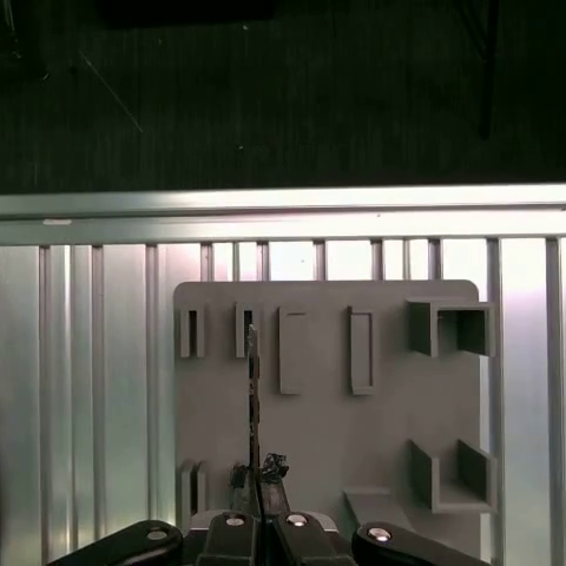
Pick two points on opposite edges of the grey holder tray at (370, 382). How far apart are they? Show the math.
Real size ~ 20.5 cm
Edge pixels: (177, 419), (477, 417)
Apparent size = sqrt((477 - 177)**2 + (419 - 417)**2) = 300 px
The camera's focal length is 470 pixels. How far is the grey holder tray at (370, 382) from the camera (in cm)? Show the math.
Depth = focal length * real size / apparent size = 470 * 20.5 / 300 = 32.1 cm
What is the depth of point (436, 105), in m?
1.098
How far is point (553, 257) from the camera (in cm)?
31.8
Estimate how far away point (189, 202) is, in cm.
33.1
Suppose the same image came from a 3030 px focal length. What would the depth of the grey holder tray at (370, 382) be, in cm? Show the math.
Depth = focal length * real size / apparent size = 3030 * 20.5 / 300 = 207.1 cm
